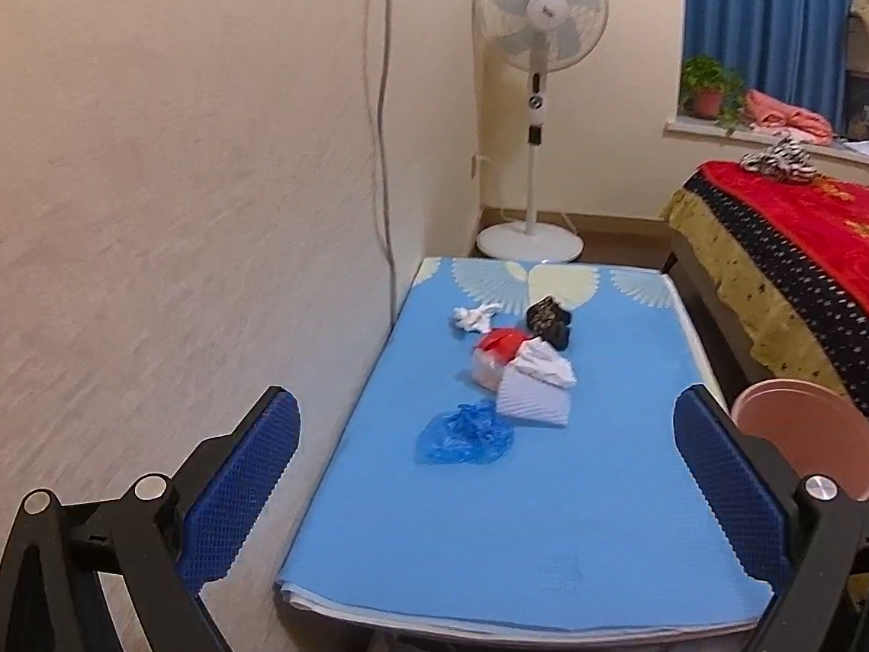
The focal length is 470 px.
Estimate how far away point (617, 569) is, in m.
0.341
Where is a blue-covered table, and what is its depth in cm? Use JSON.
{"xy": [564, 514], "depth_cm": 40.6}
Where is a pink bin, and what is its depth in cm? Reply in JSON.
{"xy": [809, 435], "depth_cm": 56.7}
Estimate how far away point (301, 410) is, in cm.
40.3
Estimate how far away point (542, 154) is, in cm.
185.9
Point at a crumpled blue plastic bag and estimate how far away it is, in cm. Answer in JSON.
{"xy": [464, 433], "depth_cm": 49.8}
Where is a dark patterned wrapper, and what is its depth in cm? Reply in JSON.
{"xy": [548, 322], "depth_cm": 67.2}
